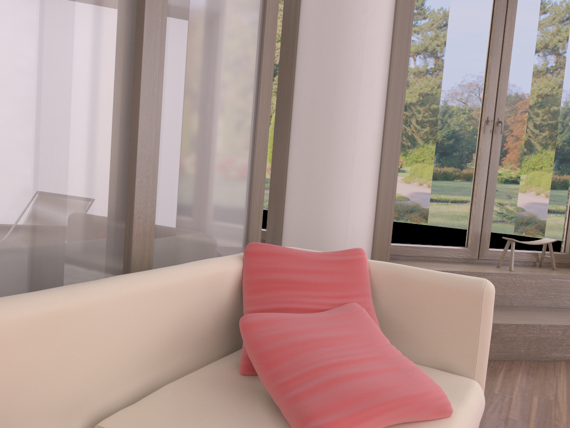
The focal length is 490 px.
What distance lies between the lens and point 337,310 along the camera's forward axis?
1615 mm

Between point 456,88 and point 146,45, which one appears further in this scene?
point 456,88

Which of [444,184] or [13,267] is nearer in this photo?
[13,267]

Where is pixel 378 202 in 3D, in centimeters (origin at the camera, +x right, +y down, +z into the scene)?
(61, -7, 323)

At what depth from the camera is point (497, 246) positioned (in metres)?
3.88

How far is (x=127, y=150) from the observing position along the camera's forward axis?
1.63m

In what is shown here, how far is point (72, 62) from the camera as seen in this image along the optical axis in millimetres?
1418

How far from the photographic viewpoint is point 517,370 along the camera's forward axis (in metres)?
2.95

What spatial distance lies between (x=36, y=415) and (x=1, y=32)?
924 millimetres

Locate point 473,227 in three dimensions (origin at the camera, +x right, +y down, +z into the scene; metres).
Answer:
(1.45, 0.10, 3.80)

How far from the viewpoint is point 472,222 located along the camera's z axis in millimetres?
3796

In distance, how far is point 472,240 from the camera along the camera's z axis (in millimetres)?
3808

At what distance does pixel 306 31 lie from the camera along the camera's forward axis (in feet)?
11.0

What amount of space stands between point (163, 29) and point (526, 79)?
124 inches

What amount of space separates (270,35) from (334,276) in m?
1.13

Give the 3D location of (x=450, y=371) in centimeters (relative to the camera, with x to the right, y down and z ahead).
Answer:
(58, 55, 173)

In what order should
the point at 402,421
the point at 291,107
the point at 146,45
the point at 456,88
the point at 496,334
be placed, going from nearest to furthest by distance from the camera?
the point at 402,421 < the point at 146,45 < the point at 496,334 < the point at 291,107 < the point at 456,88

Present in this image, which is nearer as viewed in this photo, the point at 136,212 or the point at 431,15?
the point at 136,212

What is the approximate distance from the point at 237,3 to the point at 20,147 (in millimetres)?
1079

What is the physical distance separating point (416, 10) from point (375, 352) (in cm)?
292

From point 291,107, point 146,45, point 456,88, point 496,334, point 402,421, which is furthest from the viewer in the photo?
point 456,88

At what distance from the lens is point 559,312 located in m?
3.46

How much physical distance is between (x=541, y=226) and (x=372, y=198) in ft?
5.36
